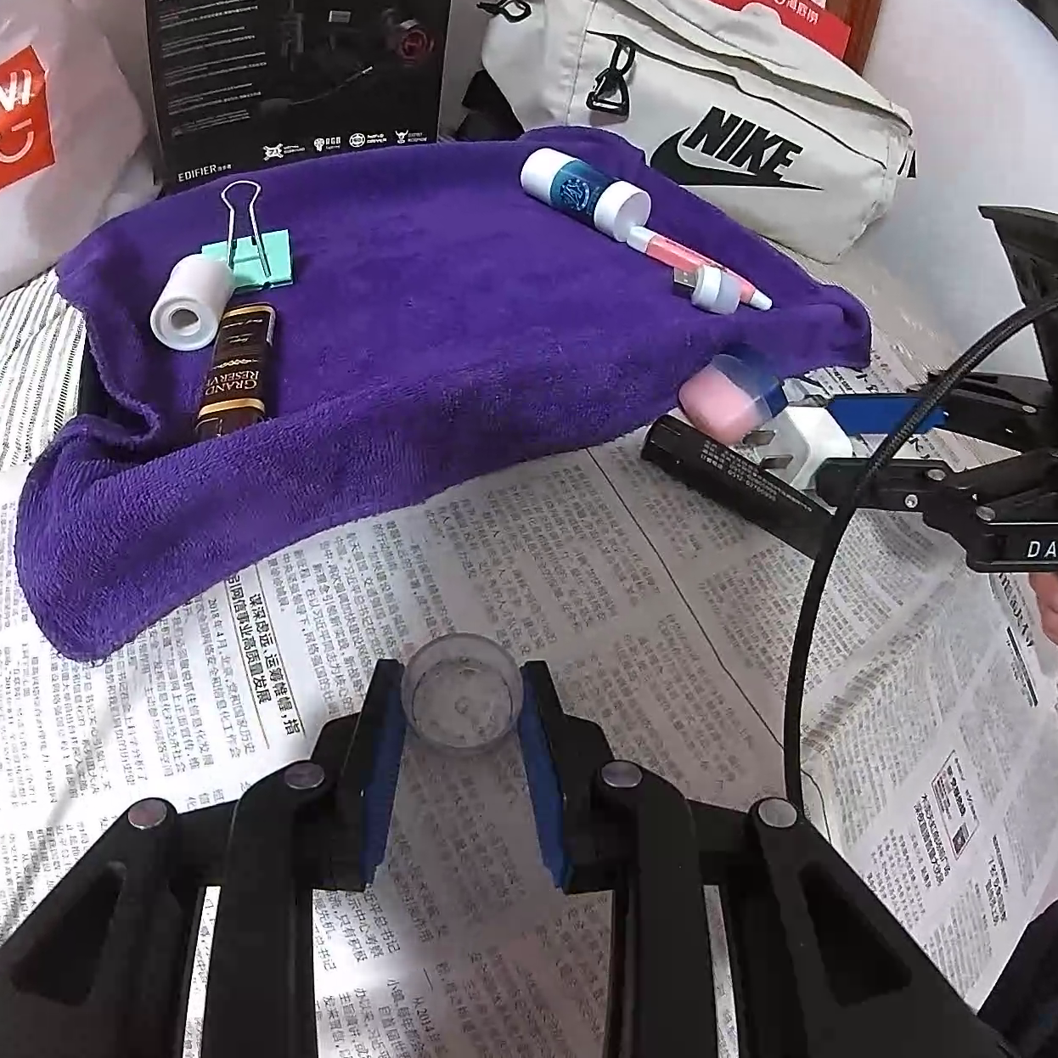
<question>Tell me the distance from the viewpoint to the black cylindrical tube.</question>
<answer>6.0 inches.</answer>
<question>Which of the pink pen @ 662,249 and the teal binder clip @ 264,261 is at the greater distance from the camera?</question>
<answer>The pink pen.</answer>
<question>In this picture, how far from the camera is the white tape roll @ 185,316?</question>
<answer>6.7 inches.</answer>
